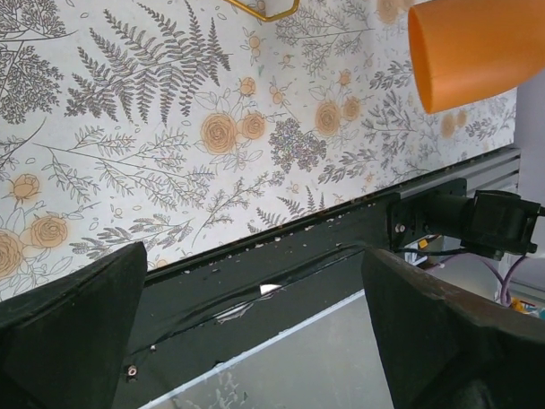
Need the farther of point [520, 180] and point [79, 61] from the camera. point [520, 180]
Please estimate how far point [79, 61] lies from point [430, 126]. ~0.486 m
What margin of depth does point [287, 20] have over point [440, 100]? ~0.120 m
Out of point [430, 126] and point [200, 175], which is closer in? point [200, 175]
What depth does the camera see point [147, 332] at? ~0.364 m
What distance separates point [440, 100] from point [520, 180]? ~0.637 m
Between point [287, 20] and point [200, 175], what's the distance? ~0.188 m
